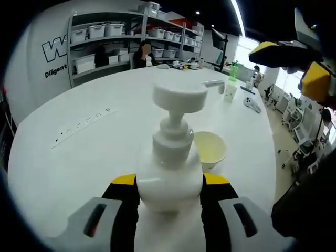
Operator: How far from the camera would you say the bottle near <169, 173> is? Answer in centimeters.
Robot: Maybe 8.9 centimeters.
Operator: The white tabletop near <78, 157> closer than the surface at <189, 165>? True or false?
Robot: false
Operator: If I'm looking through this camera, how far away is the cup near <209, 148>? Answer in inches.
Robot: Maybe 7.5 inches.
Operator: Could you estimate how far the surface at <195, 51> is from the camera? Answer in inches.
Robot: 143.7 inches.
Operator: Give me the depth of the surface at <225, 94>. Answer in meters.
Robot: About 0.554 meters from the camera.
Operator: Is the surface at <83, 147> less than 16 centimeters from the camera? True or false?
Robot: false
